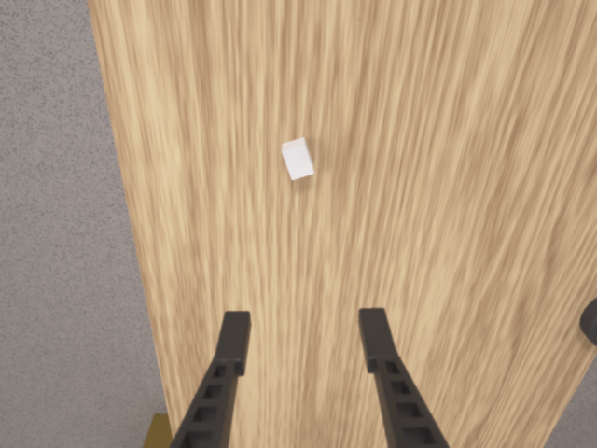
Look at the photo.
Which object has the greater depth, the block seen at (298, 159) or pixel (333, 224)? Answer in a sentence. -> As for the block seen at (298, 159) and pixel (333, 224), the farther away is pixel (333, 224).
Where along the depth axis is pixel (257, 94), counting from the camera? Tell me briefly. -> The camera depth at pixel (257, 94) is 13.9 in.
Give the 3D distance separating the block seen at (298, 159) and pixel (257, 94). Answer in a sentence. -> The actual distance between the block seen at (298, 159) and pixel (257, 94) is close to 2.7 in.
what is distance of pixel (376, 13) to the camera
Tell me briefly. -> The distance from the camera to pixel (376, 13) is 12.6 in.
